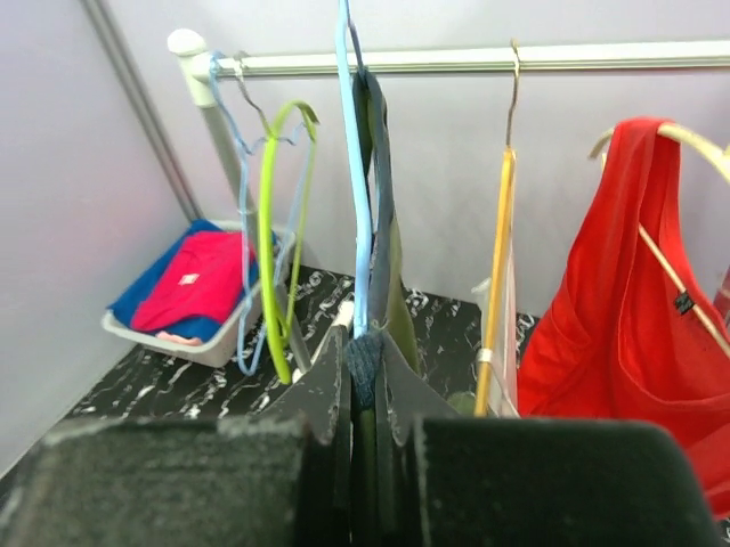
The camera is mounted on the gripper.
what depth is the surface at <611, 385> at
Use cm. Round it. Roughly 52 cm.
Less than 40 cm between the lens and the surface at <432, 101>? no
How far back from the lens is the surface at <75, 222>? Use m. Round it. The depth is 0.82 m.
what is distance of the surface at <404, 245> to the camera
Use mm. It's about 858 mm away.
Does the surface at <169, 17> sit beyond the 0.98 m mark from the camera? no
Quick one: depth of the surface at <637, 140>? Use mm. That's 400 mm.
